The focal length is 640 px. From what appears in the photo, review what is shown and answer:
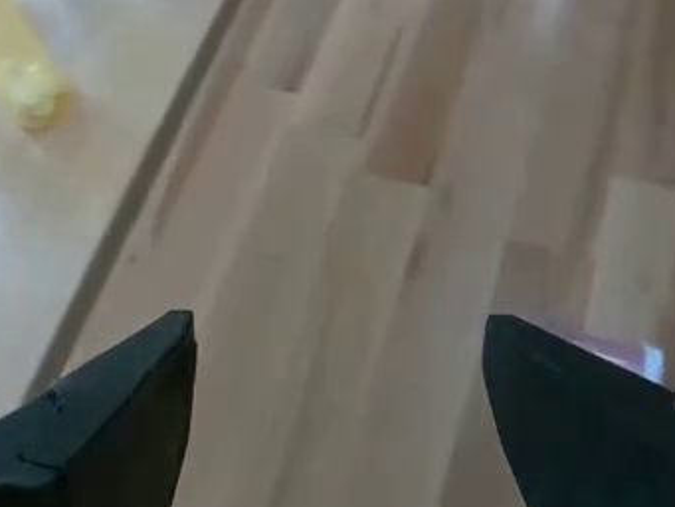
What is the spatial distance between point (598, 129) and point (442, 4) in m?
0.127

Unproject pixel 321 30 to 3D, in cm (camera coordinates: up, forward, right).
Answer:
(14.3, 40.7, -1.1)

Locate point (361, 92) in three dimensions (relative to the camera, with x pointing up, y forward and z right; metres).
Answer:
(0.096, 0.382, 0.014)

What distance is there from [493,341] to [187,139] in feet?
1.018

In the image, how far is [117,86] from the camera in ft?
0.689

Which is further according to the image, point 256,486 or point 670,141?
point 670,141

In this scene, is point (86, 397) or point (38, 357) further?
point (38, 357)

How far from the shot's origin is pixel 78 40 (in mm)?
221

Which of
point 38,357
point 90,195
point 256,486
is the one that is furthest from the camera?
point 256,486

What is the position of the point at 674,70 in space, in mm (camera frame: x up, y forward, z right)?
(102, 365, 187)

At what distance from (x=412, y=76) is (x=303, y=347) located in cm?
17.6

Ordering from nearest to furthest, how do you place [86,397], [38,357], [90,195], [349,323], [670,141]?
[86,397] < [38,357] < [90,195] < [349,323] < [670,141]

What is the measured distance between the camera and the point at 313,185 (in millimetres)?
358

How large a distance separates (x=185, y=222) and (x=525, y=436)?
11.35 inches

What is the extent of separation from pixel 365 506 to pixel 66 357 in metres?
0.165

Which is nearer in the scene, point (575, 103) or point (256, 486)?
point (256, 486)

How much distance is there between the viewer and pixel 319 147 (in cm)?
36.9

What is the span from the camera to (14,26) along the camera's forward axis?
0.179 meters

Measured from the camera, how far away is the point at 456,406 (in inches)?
11.84

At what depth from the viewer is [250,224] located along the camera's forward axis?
13.84 inches

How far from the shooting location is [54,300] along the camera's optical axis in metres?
0.179

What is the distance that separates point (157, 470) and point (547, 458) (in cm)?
5.2

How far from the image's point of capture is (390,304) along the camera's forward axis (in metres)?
0.325
